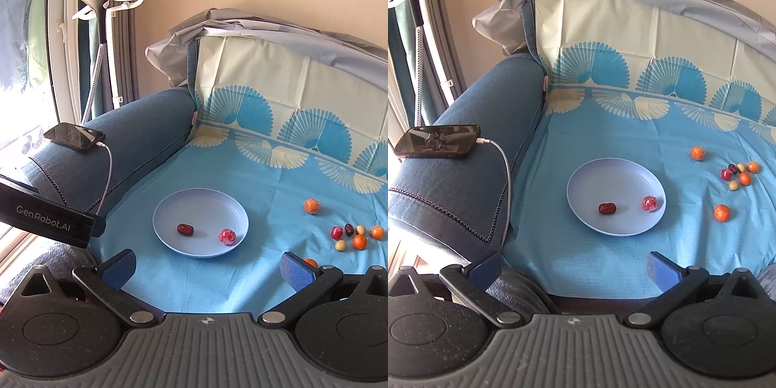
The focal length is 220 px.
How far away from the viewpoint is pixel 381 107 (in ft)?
1.65

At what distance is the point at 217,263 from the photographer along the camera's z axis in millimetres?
389

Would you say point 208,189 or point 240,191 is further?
point 240,191

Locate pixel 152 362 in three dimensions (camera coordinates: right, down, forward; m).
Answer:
(-0.010, 0.038, 0.040)

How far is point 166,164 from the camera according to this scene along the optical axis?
640 mm

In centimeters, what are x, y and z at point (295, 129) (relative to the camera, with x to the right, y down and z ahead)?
(34.1, -22.0, 68.1)

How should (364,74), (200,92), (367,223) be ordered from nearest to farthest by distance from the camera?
(367,223), (364,74), (200,92)

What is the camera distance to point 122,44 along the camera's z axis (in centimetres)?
86.8

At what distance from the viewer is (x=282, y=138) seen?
714 millimetres

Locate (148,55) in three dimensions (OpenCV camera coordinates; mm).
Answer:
(-184, -533, 733)

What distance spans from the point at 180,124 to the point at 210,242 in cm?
44.5

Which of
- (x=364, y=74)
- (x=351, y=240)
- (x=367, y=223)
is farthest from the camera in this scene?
(x=364, y=74)

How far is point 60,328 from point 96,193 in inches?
16.94

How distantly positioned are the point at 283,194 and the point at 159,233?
32.9cm

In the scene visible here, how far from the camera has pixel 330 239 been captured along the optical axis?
0.42 m

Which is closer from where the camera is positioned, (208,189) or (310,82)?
(208,189)

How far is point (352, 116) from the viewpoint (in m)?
0.57

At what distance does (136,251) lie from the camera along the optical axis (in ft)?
1.33

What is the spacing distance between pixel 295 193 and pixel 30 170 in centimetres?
62.3

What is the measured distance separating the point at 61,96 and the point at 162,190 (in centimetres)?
92.3

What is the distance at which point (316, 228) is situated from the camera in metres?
0.45

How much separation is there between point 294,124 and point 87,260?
0.71 m

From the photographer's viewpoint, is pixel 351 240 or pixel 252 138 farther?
pixel 252 138
